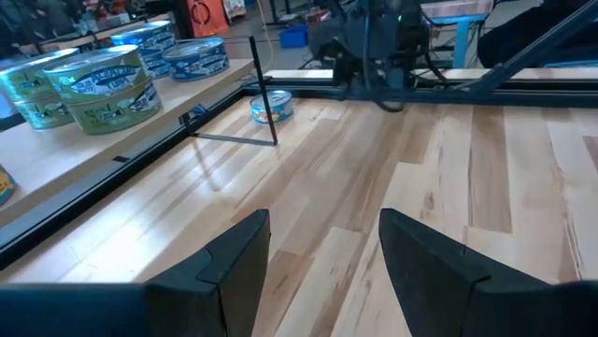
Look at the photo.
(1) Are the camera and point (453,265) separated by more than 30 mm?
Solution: yep
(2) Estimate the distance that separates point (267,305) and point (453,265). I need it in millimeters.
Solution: 245 mm
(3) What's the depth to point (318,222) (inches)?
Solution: 14.0 in
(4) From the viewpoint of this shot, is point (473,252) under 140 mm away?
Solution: yep
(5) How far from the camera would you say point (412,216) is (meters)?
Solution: 0.341 m
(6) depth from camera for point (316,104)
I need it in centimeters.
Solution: 64.4 cm
